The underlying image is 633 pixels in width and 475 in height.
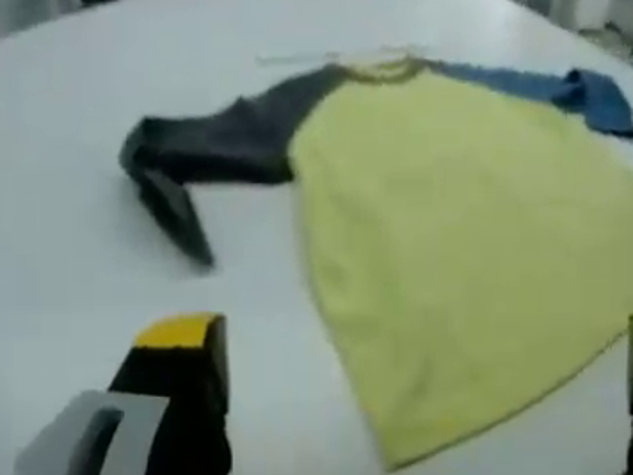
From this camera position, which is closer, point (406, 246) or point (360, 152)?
point (406, 246)

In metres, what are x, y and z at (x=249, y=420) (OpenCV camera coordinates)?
(-0.044, 0.103, 0.197)

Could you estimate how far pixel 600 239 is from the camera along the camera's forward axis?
25.8 centimetres

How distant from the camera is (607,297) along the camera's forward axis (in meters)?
0.221

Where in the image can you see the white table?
[2,223]

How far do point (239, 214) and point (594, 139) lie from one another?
406 millimetres

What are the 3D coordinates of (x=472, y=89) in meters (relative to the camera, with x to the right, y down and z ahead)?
(0.195, -0.188, 0.428)

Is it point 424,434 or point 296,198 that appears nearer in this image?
point 424,434

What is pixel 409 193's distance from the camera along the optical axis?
1.005ft

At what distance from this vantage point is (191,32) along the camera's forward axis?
590 millimetres

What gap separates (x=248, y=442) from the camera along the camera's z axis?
0.188 meters

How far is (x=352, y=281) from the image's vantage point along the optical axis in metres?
0.255

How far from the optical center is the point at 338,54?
50.6 cm

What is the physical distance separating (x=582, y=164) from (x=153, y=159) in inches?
16.69

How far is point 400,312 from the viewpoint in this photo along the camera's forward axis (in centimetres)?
23.8

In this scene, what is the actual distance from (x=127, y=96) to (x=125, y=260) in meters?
0.278

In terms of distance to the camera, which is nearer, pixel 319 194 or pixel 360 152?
pixel 319 194

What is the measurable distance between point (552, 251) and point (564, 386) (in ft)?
0.380
